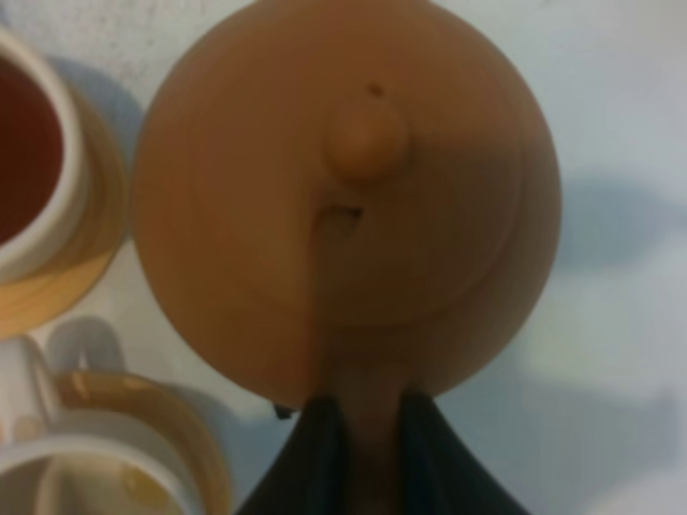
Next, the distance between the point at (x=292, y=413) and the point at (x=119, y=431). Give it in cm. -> approx. 5.6 cm
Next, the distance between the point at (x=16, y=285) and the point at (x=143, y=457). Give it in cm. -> approx. 5.9 cm
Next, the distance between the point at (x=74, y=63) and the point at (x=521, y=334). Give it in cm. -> approx. 15.5 cm
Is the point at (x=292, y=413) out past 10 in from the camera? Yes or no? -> no
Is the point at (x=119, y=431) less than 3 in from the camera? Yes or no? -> no
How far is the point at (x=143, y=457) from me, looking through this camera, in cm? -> approx. 13.5 cm
